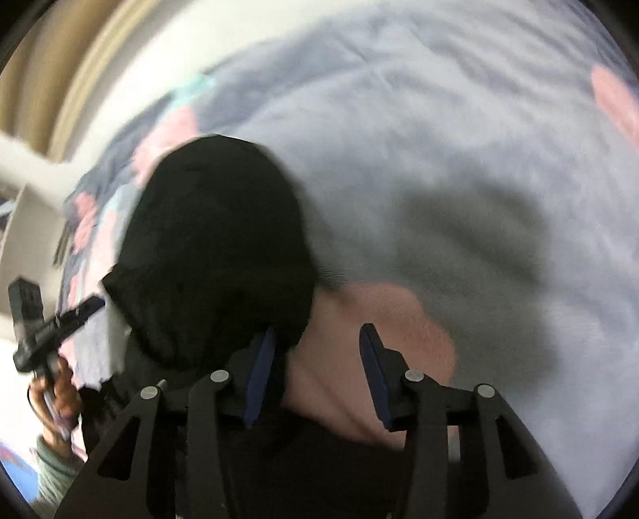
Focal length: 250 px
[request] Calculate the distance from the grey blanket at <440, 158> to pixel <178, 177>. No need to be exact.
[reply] about 205 millimetres
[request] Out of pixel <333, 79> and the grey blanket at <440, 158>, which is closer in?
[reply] the grey blanket at <440, 158>
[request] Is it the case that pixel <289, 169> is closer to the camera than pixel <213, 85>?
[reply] yes
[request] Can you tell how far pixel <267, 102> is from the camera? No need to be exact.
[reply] about 253 millimetres
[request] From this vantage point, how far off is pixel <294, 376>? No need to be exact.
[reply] about 156 millimetres
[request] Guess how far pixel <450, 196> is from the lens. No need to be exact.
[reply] about 140 millimetres
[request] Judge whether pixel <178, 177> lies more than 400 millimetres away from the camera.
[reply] no
